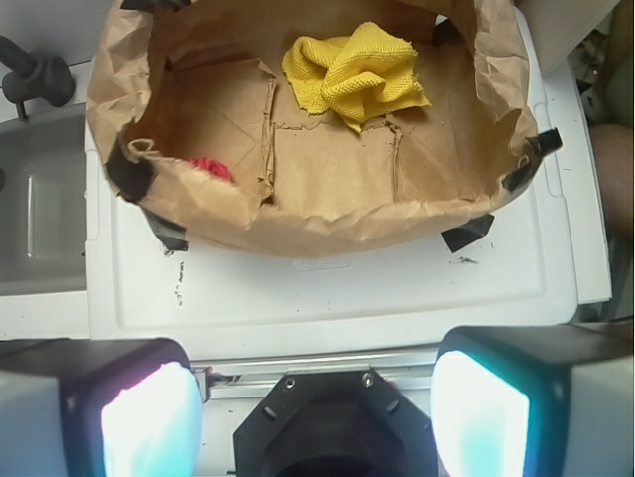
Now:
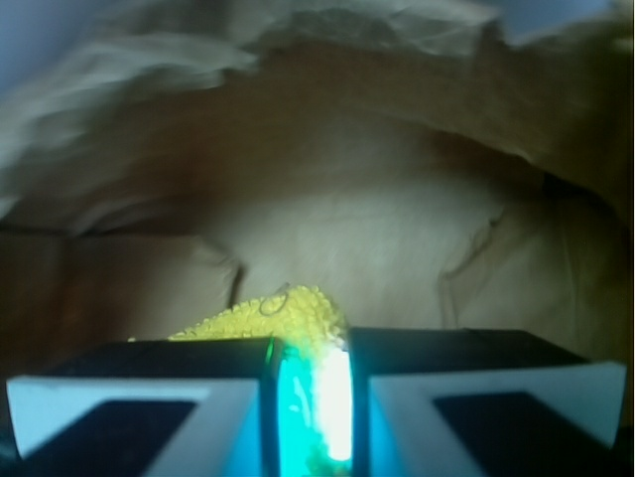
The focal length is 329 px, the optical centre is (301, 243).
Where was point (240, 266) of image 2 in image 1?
[277, 83]
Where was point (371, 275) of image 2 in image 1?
hidden
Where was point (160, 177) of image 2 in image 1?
[231, 27]
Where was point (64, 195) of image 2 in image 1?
[186, 23]
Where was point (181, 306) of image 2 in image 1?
[239, 107]
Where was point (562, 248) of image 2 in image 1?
[441, 68]
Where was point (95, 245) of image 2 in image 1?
[174, 77]
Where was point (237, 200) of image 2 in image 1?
[274, 46]
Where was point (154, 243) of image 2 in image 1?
[219, 72]
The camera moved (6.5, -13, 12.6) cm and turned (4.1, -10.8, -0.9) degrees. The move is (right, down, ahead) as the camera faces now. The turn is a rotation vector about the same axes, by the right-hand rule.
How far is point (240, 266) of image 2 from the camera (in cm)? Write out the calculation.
Same point in image 1: (277, 83)
Lens distortion: small
With the camera's turn undone = (277, 83) rotated by (-4.1, 10.8, 0.9) degrees = (341, 111)
Disparity in y = 111 - 266 = -155 px
Pixels from centre = 111 - 243 = -132 px
Depth = (focal length · move down - pixels from centre · move ahead) / disparity = (329 · (-13) - (-132) · 12.6) / (-155) = (-4277 - (-1663.2)) / (-155) = -2613.8 / (-155) = 16.9 cm
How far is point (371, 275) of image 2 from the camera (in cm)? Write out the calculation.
Same point in image 1: hidden, so can't triangulate
Depth ≈ 14.8 cm
